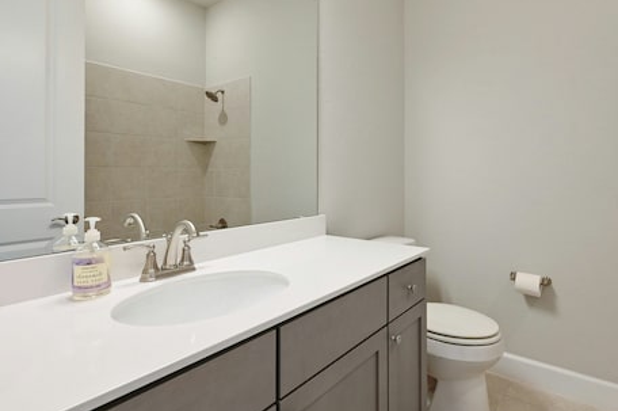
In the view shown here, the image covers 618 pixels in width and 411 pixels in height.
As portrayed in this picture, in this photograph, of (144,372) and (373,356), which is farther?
(373,356)

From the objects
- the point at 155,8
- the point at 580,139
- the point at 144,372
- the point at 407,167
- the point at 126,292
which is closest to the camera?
the point at 144,372

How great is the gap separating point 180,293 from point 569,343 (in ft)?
5.82

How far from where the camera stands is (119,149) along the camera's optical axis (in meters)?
1.04

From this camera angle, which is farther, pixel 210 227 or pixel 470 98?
pixel 470 98

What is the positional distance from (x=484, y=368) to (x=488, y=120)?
122 cm

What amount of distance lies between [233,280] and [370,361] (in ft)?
1.49

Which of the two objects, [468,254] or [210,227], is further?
[468,254]

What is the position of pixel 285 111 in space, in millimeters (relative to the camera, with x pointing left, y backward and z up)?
(91, -1473, 398)

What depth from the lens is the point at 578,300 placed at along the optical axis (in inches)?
62.2

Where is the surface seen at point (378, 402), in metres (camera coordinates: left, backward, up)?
(-0.21, -1.06, -0.56)

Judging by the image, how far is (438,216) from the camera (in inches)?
80.6

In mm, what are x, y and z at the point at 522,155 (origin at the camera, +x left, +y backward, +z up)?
(-1119, -1681, 262)

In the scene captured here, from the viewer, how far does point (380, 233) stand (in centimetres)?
200

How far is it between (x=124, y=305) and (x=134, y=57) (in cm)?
68

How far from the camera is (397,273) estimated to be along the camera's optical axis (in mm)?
1127

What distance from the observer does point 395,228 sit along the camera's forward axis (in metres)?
2.13

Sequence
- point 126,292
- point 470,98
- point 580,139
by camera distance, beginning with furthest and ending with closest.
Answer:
point 470,98 > point 580,139 > point 126,292

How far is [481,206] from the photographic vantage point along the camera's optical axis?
1.85m

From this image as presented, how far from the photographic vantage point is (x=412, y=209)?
2169mm

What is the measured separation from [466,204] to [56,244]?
179 cm

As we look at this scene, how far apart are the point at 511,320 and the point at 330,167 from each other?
127cm

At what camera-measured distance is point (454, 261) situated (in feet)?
6.54
